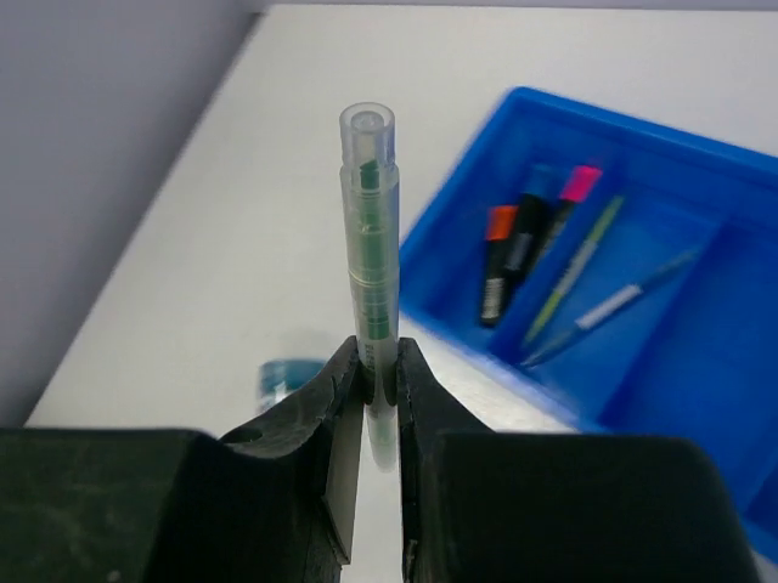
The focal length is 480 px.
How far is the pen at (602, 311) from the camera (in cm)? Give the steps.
Real size ≈ 15.2 cm
Edges: (523, 366), (696, 249)
Apparent size = √((696 − 523)² + (366 − 249)²) = 209 px
Depth = focal length × real size ÷ apparent size = 480 × 15.2 ÷ 209 = 34.9 cm
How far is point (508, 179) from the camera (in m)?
0.405
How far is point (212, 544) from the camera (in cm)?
4.1
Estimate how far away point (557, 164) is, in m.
0.402
